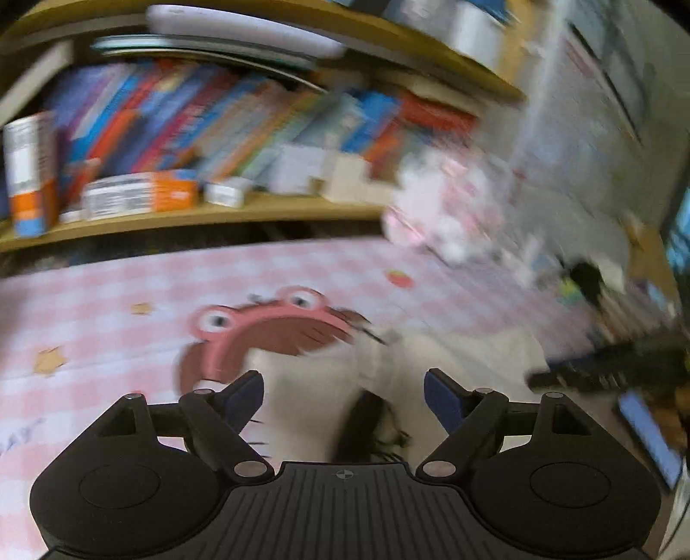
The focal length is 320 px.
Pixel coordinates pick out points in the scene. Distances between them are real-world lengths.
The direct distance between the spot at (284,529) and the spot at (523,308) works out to 0.489 m.
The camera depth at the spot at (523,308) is 0.442 m.
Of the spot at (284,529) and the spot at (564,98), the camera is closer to the spot at (284,529).
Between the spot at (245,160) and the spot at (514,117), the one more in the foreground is the spot at (245,160).
